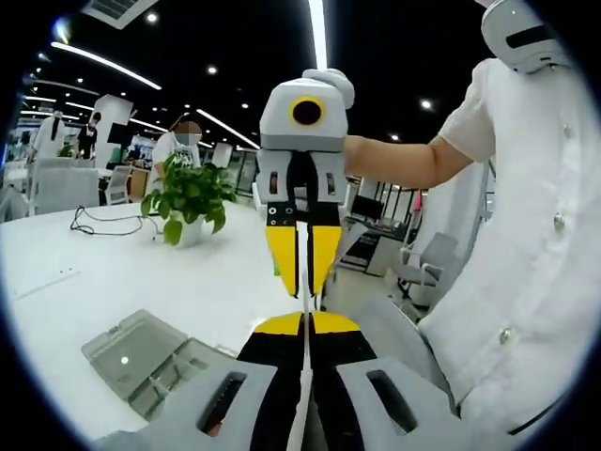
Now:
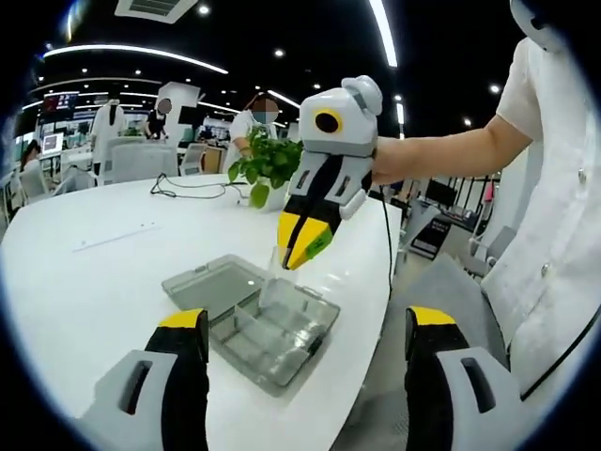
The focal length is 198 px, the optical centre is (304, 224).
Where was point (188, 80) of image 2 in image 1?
[123, 94]
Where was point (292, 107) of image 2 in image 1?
[219, 127]
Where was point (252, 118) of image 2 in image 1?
[174, 141]
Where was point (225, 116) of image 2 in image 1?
[154, 135]
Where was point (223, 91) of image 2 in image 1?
[155, 108]
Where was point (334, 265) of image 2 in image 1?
[254, 308]
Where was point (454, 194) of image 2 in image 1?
[381, 206]
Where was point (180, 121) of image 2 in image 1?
[109, 140]
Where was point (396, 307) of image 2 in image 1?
hidden
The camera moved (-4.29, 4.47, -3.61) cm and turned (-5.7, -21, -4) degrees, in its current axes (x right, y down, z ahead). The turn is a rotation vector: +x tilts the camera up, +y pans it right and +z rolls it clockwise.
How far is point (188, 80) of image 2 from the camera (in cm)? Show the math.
Same point in image 1: (123, 94)
Lens distortion: too large to triangulate
Depth ≈ 357.1 cm
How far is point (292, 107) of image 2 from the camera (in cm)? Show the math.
Same point in image 1: (219, 127)
Lens distortion: too large to triangulate
Depth ≈ 504.0 cm
